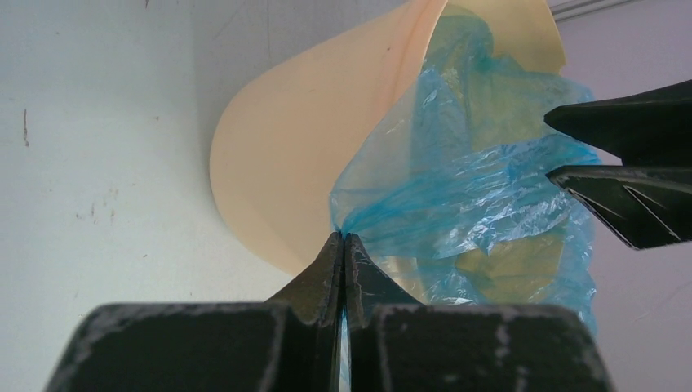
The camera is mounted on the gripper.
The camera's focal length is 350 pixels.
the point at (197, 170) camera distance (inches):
12.8
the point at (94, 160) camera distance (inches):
10.7
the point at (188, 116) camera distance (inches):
12.5
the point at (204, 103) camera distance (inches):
12.8
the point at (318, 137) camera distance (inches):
7.7
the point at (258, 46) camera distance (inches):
14.2
